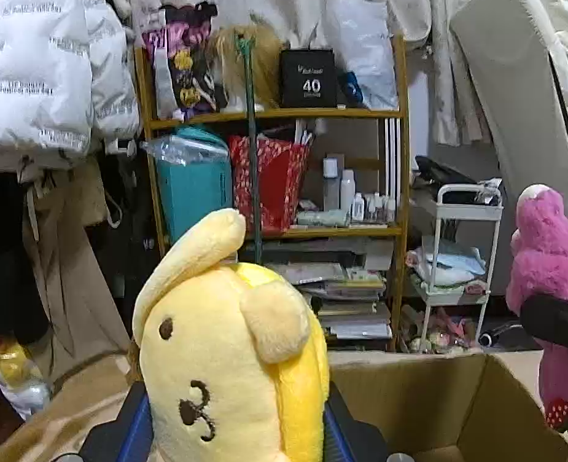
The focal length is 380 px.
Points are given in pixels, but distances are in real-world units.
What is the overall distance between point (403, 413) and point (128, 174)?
1.057m

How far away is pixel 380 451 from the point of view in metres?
0.076

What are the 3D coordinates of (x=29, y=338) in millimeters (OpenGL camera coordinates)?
(-660, -260, -795)

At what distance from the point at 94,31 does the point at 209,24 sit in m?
0.312

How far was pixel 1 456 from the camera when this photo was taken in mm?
291

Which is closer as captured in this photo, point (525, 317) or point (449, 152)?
point (525, 317)

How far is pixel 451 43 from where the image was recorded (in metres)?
1.048

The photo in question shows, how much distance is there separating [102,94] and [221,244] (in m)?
0.834

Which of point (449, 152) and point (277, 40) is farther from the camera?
point (449, 152)

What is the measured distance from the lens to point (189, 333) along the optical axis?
9.3 centimetres

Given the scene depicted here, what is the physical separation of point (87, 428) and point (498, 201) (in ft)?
3.217

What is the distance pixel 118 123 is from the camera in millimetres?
818

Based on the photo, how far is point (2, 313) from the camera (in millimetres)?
736

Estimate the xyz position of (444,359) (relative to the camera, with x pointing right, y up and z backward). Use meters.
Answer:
(0.132, -0.097, -0.273)

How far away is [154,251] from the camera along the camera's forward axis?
1082mm

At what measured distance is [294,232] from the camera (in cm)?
102.9

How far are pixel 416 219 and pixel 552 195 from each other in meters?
0.993

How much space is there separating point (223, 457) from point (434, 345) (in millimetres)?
1108

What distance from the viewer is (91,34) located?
0.727m

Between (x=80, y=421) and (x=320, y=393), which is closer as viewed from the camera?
(x=320, y=393)

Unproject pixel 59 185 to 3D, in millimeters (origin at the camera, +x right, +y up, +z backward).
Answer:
(-560, 135, -841)

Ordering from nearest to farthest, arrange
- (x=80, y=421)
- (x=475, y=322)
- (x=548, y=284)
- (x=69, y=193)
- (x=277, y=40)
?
1. (x=548, y=284)
2. (x=80, y=421)
3. (x=69, y=193)
4. (x=277, y=40)
5. (x=475, y=322)

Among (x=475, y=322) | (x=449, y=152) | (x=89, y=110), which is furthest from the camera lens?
(x=475, y=322)
